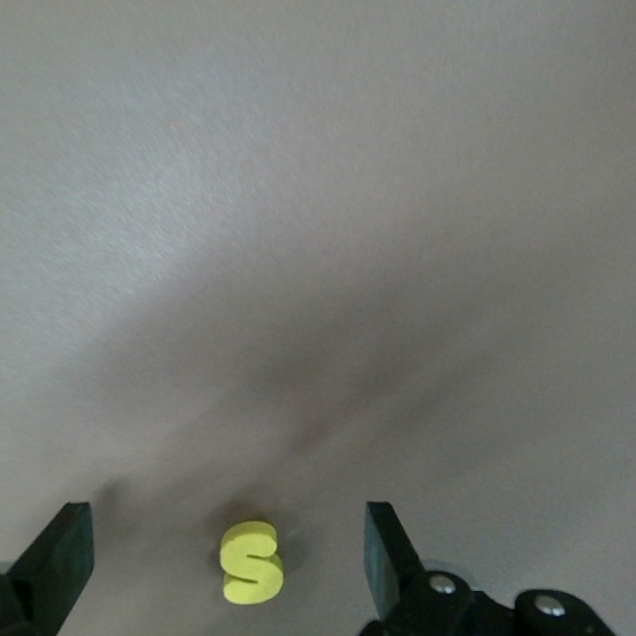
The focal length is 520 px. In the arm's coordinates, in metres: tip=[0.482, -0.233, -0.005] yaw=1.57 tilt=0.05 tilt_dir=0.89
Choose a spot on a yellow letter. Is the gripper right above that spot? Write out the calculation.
Yellow letter: at (252, 566)
Spot straight below the gripper: (229, 509)
Error right in the picture ≈ 0.007 m
Error up in the picture ≈ -0.015 m
Picture right, in the arm's axes = (cos(yaw), sin(yaw)) = (cos(1.57), sin(1.57)) = (0.001, 1.000)
Picture up, in the arm's axes = (-sin(yaw), cos(yaw)) = (-1.000, 0.001)
Move = error right × picture right + error up × picture up = 0.007 × (0.001, 1.000) + (-0.015) × (-1.000, 0.001) = (0.015, 0.007) m
Target = tip + move = (0.482, -0.233) + (0.015, 0.007) = (0.497, -0.226) m
Length of the move = √(0.015² + 0.007²) = 0.017 m
Lined up (within 0.02 m)? 0.017 < 0.02, so yes
